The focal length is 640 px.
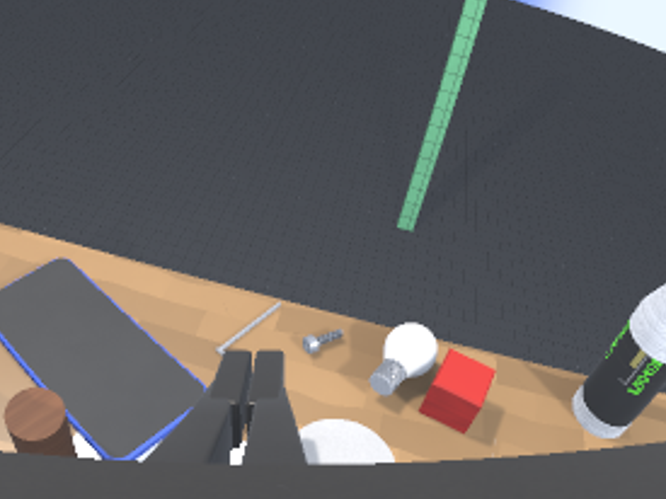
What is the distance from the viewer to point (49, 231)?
1724mm

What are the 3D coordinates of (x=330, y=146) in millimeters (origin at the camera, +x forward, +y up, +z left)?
(2303, 373, 8)

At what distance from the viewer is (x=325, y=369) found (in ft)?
1.33

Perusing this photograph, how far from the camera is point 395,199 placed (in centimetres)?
213.1

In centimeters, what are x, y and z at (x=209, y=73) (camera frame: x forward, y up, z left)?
(256.9, 73.4, 51.0)

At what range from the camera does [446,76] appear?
1.66 metres

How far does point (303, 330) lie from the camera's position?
0.42m

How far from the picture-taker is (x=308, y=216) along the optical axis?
1980 mm

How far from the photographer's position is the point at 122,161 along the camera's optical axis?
2.03 metres

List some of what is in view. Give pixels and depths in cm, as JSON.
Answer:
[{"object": "cylinder", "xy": [39, 422], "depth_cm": 27.5}, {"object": "phone", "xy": [93, 359], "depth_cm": 36.4}, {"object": "bolt", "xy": [318, 342], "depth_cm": 41.0}, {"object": "bulb", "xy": [405, 357], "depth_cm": 38.8}, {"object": "bottle", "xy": [647, 350], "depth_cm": 34.7}, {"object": "cube", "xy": [458, 391], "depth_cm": 36.8}]

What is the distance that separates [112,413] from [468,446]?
0.704ft

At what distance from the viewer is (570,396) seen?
0.42m

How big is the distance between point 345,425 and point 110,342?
251 mm

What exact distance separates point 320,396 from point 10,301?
212 mm
